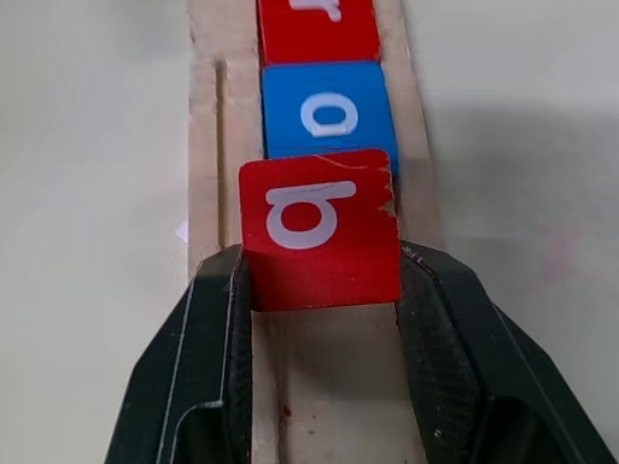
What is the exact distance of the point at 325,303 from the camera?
0.095 m

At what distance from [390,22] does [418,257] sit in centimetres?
9.5

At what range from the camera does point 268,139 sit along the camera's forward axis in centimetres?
12.8

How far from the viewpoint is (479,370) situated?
0.208 feet

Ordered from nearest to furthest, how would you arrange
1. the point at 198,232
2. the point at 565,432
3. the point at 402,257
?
the point at 565,432 → the point at 402,257 → the point at 198,232

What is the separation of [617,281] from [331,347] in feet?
0.283

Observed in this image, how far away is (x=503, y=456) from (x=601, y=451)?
0.011 m

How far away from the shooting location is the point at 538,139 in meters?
0.151

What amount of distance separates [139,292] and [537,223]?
0.379 ft

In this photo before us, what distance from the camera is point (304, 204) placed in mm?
99

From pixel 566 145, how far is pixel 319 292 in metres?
0.104

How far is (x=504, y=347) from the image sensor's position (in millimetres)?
66

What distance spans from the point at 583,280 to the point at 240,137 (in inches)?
4.13

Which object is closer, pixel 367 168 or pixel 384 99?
pixel 367 168

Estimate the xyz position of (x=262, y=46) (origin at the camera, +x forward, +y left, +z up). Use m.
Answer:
(0.146, 0.015, 0.058)

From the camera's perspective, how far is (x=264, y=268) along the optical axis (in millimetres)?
97

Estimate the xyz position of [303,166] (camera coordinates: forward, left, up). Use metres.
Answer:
(0.101, 0.001, 0.014)

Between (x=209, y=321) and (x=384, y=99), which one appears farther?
(x=384, y=99)

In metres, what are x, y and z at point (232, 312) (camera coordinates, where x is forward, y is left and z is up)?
(0.070, 0.012, -0.012)

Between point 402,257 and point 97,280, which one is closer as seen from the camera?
point 402,257

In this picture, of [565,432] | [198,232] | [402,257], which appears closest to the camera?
[565,432]

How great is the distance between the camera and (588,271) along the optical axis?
0.139 metres

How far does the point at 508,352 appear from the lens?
0.066m
